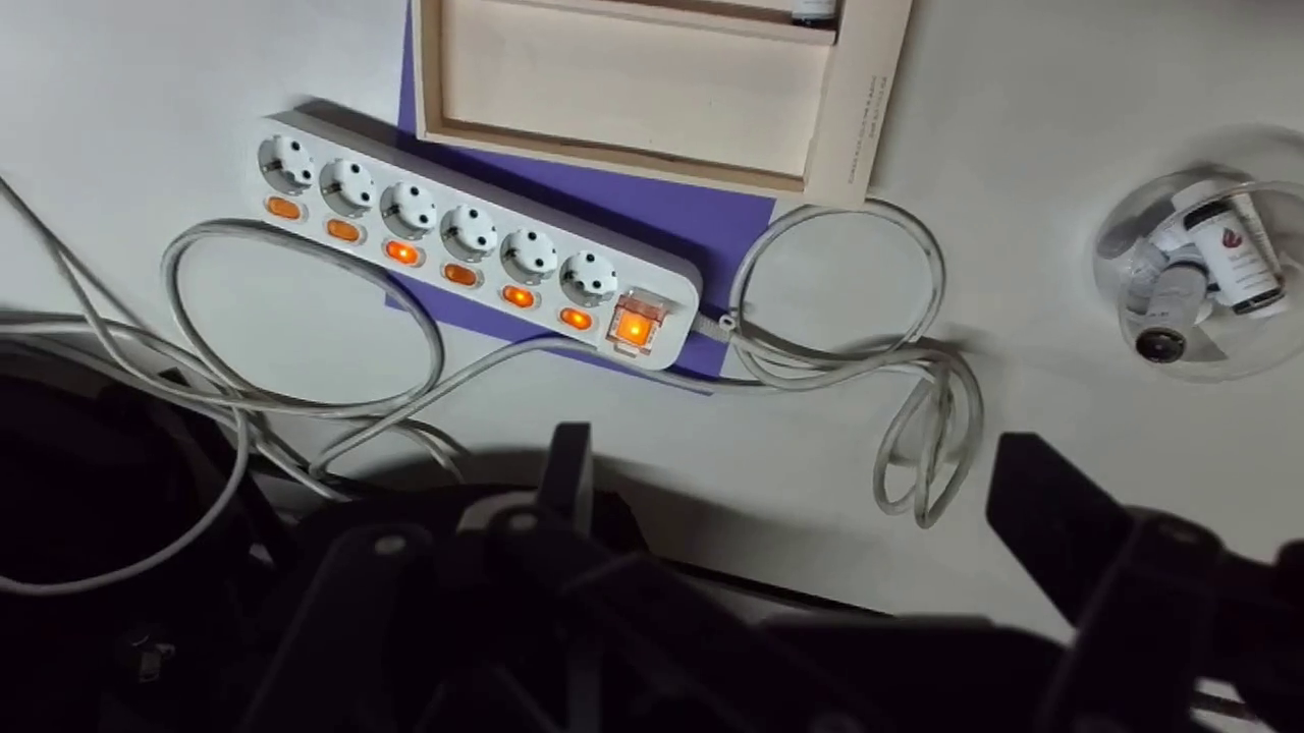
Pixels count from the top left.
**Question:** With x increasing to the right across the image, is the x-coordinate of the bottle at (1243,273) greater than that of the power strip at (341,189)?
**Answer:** yes

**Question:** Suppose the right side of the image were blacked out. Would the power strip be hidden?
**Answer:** no

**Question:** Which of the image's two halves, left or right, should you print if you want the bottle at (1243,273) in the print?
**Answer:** right

